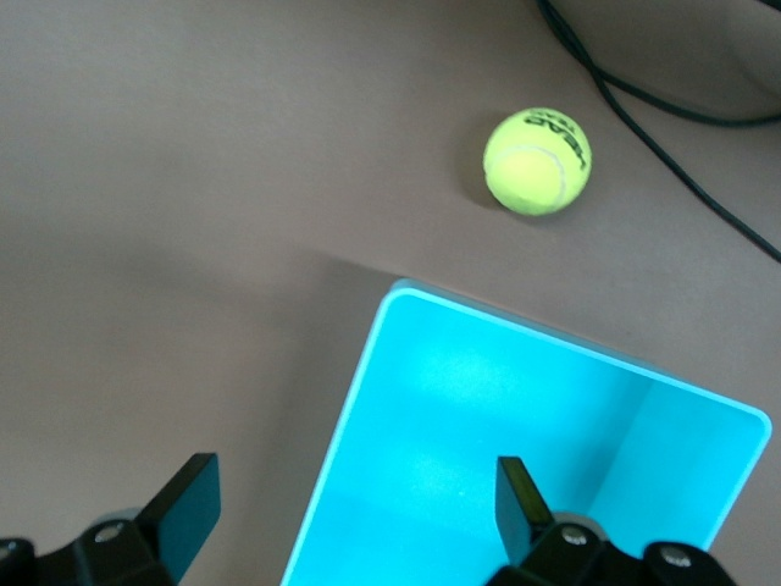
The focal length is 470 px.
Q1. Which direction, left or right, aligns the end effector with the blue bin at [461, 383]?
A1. It's right for the blue bin at [461, 383].

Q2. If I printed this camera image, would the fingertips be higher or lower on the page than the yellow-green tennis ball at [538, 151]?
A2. In the camera image, the fingertips appear lower than the yellow-green tennis ball at [538, 151].

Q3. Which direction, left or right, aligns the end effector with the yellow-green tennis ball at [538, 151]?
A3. It's right for the yellow-green tennis ball at [538, 151].

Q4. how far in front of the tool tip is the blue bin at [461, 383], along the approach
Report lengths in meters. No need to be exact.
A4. 0.20 meters.

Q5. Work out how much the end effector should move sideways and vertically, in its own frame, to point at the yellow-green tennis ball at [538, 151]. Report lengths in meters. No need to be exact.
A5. You'd move 0.10 meters right and 0.13 meters up.

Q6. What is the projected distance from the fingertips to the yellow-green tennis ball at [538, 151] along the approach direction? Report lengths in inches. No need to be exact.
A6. 5 inches along the approach axis.

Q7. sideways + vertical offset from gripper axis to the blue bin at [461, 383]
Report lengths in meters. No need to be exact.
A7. It's 0.07 meters right and 0.03 meters down in the gripper's frame.

